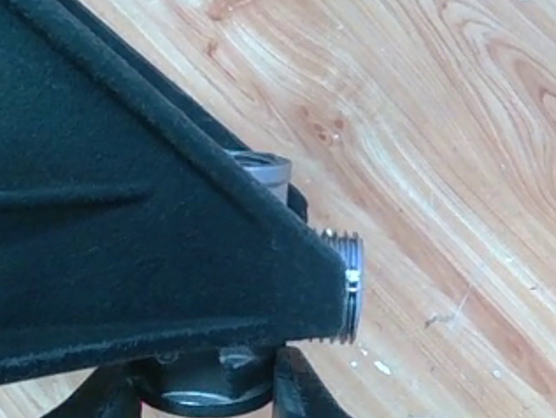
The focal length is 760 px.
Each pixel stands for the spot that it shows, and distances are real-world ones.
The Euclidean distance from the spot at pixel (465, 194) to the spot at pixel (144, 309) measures 29.9 cm.
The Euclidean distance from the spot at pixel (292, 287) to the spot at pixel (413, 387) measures 25.4 cm.
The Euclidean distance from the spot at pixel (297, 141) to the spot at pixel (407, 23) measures 9.2 cm.
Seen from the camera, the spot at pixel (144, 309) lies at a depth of 10.8 cm.
